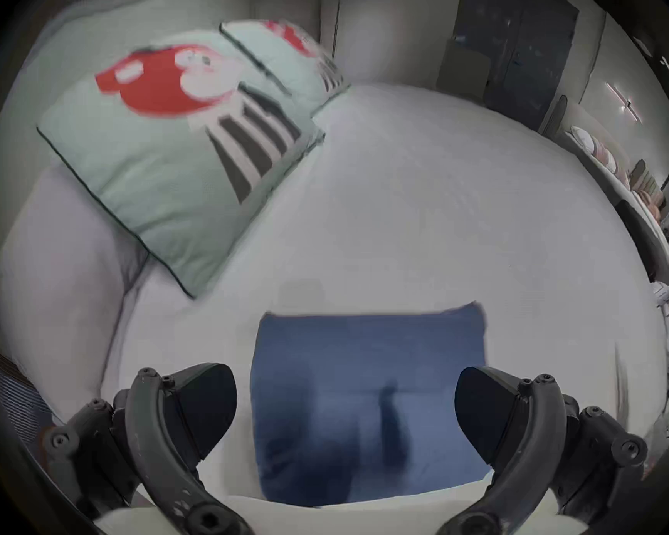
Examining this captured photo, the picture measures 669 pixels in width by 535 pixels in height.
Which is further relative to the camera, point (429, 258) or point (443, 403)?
point (429, 258)

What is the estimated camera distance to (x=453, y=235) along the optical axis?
299 millimetres

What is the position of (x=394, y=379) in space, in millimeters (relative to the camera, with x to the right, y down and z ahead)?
(60, 115, 198)

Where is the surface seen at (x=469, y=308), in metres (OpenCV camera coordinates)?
(0.170, 0.053, 0.241)

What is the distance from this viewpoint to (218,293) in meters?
0.254

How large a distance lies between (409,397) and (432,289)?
134 millimetres

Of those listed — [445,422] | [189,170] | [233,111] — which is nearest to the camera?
[445,422]

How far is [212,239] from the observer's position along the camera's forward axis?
0.822 ft

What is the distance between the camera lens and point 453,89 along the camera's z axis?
1112 millimetres

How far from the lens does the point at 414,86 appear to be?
67.89 inches

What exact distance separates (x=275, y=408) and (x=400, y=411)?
124 millimetres

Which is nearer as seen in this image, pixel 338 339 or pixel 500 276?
pixel 338 339

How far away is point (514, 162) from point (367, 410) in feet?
2.353

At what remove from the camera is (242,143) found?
25.8 centimetres

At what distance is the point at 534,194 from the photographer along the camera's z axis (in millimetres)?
372

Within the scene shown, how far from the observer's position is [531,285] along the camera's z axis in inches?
9.87

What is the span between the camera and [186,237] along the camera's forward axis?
0.743 ft

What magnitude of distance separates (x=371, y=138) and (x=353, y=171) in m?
0.158

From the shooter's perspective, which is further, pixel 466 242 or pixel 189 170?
pixel 466 242

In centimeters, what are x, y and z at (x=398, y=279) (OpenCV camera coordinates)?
(8.0, 1.6, 26.5)

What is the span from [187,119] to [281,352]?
0.312 metres

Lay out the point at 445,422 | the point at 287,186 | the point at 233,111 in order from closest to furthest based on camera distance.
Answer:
the point at 445,422 < the point at 233,111 < the point at 287,186

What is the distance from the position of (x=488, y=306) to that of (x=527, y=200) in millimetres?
337
